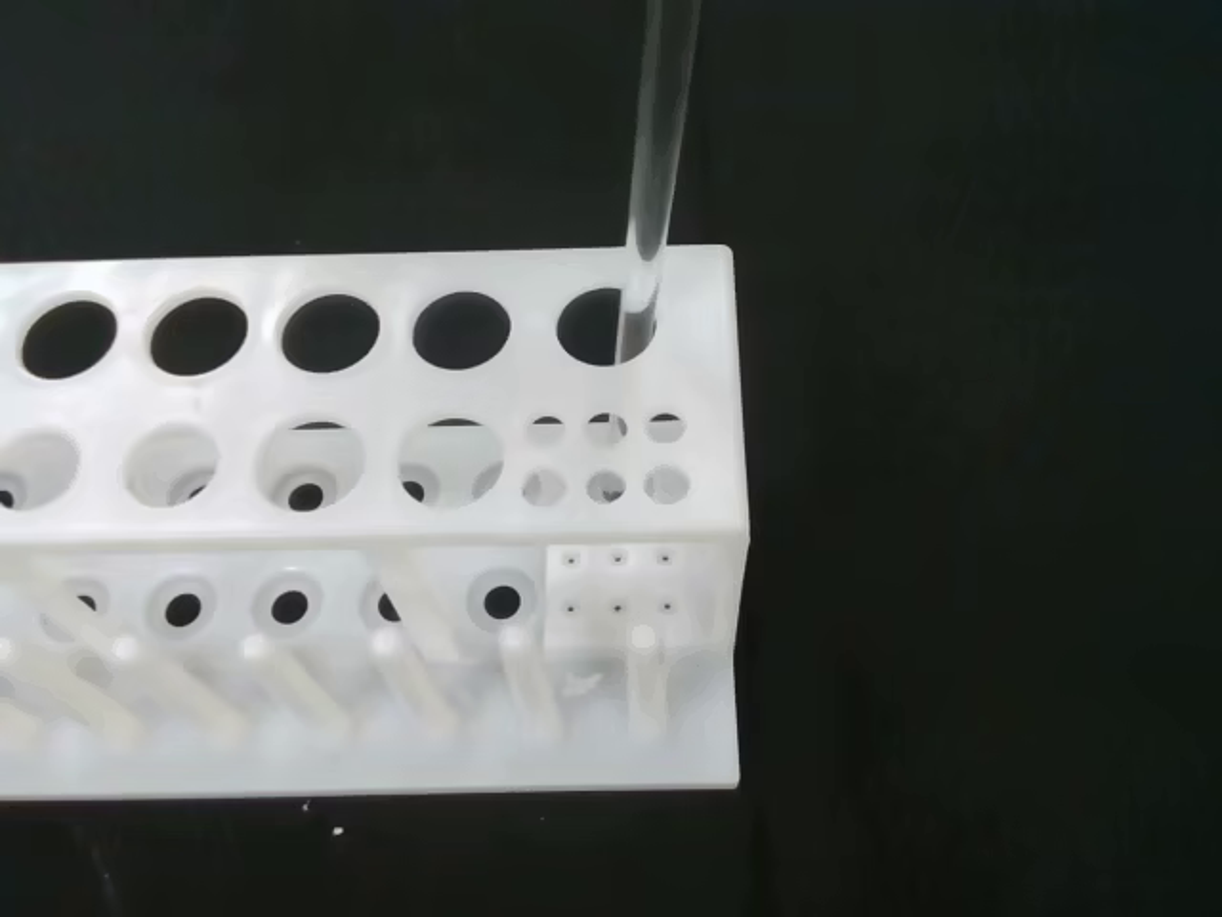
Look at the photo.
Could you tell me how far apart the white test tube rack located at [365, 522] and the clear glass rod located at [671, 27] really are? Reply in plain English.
The estimated distance from the clear glass rod located at [671, 27] to the white test tube rack located at [365, 522] is 4.3 in.
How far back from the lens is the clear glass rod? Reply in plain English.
In this image, the depth of the clear glass rod is roughly 7.1 in.
